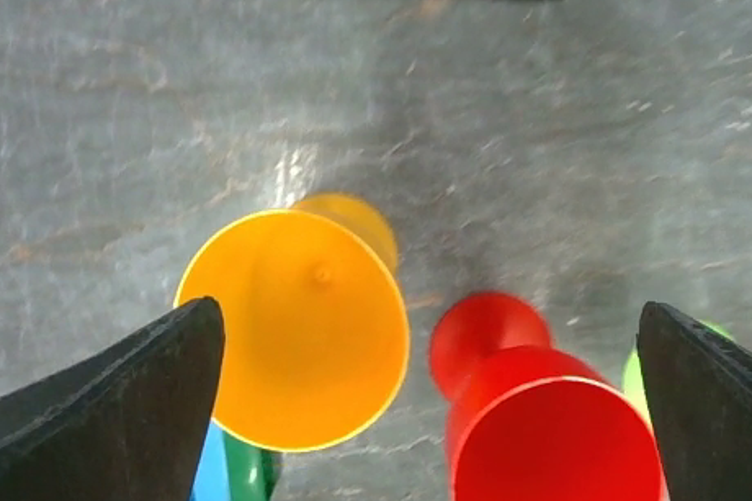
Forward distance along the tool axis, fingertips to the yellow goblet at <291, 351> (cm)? 5.0
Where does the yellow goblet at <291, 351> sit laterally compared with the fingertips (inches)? left 2.1
